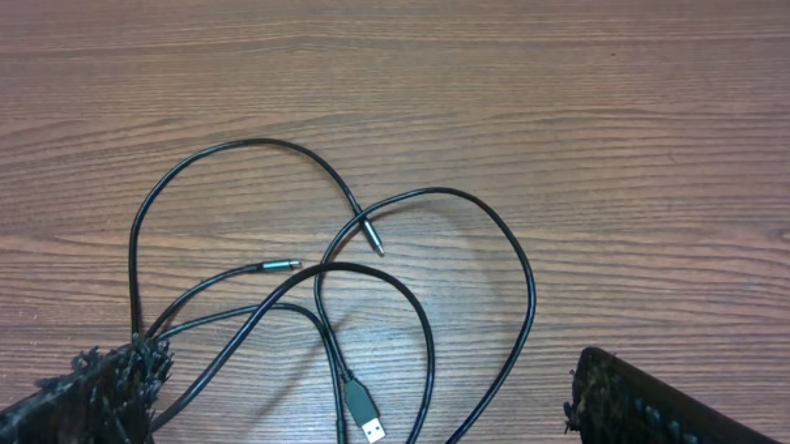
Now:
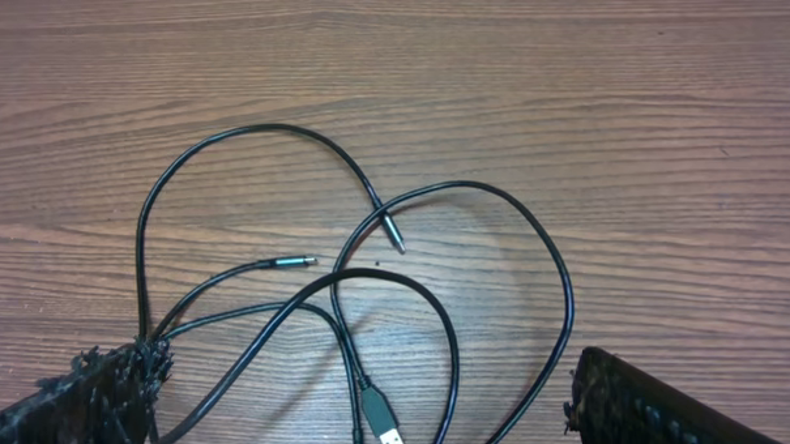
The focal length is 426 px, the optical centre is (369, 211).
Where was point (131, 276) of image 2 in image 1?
[123, 282]
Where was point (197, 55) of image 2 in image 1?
[188, 76]
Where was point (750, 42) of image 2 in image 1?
[691, 62]
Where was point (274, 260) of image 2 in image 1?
[261, 264]
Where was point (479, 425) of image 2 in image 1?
[455, 413]
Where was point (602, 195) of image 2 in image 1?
[564, 199]
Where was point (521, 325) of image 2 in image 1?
[492, 320]
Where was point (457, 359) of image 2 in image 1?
[433, 353]
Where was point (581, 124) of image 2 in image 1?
[544, 136]
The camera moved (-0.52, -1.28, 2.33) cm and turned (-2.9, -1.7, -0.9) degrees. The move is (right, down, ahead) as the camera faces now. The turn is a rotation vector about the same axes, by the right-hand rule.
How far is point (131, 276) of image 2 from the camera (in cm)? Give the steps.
Same point in image 1: (123, 282)
Lens distortion: small
Without the rotation = (123, 282) rotated by (2.9, 1.7, 0.9) degrees = (140, 255)
Disparity in y = 255 - 276 = -21 px
Pixels from centre = 255 - 211 = 44 px
Depth = (focal length * move down - pixels from centre * move ahead) / disparity = (426 * (-1.28) - 44 * 2.33) / (-21) = (-545.28 - 102.52) / (-21) = -647.8 / (-21) = 30.8 cm
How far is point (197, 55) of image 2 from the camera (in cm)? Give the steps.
Same point in image 1: (188, 76)
Lens distortion: small
Without the rotation = (188, 76) rotated by (2.9, 1.7, 0.9) degrees = (202, 51)
Disparity in x = 202 - 197 = 5 px, too small to triangulate
Depth: about 39.8 cm
